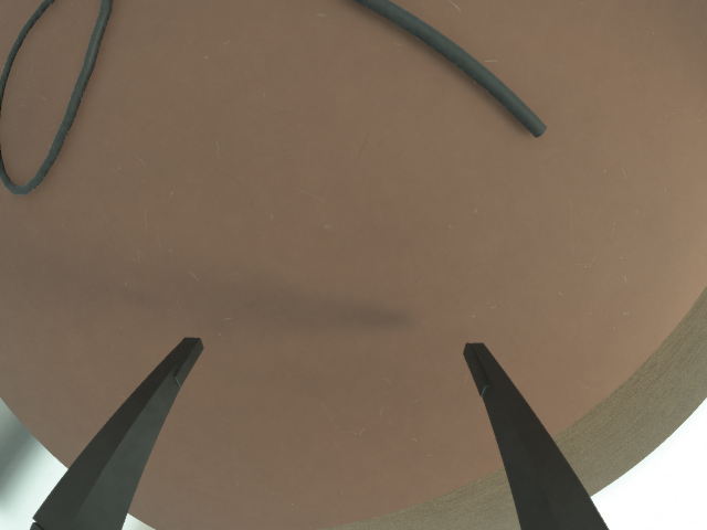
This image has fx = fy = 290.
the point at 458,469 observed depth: 17 centimetres
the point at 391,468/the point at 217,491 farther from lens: The point at 217,491
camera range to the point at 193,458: 19 centimetres
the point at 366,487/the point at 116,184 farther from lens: The point at 366,487
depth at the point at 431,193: 10 centimetres
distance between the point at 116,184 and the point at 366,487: 25 centimetres
